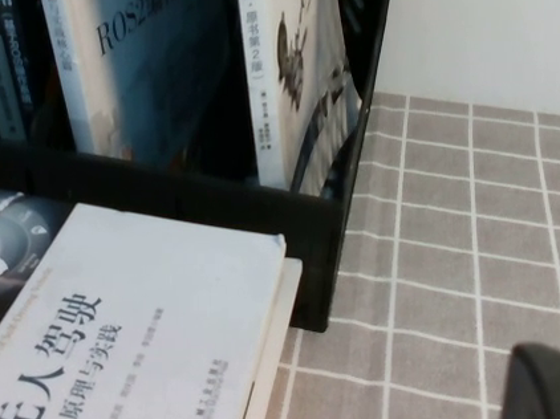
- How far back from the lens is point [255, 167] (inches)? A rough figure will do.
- 17 inches
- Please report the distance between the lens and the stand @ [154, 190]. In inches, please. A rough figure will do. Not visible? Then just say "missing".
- 16 inches
